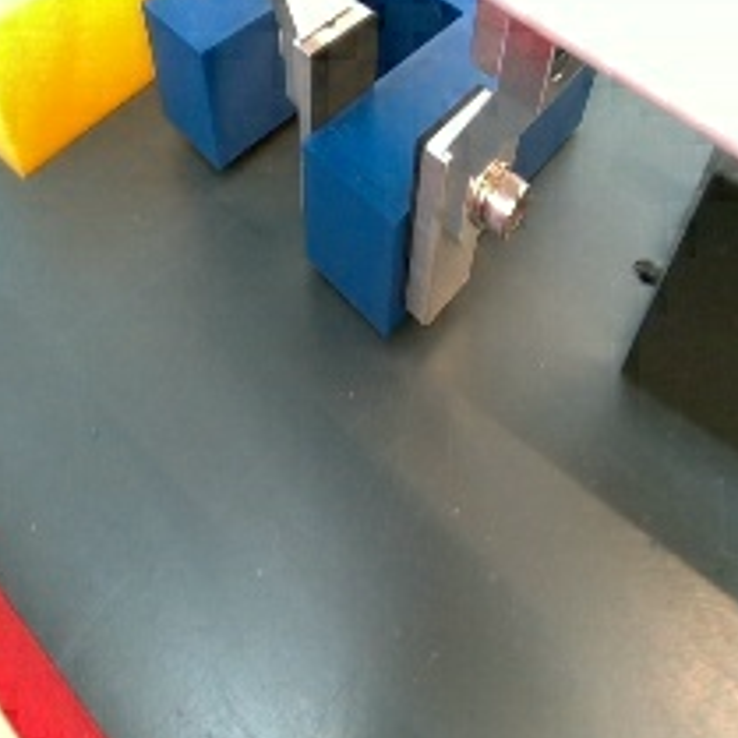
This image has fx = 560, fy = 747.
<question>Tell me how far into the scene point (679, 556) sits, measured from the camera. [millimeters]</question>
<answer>121</answer>
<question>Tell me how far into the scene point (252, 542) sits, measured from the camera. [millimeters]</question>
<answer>120</answer>
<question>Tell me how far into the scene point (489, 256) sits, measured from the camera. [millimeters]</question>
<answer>162</answer>
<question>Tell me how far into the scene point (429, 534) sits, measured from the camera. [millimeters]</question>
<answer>122</answer>
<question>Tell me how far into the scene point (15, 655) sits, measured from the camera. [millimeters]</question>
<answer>81</answer>
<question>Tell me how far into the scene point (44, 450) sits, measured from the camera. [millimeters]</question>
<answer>129</answer>
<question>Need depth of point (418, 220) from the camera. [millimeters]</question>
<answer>128</answer>
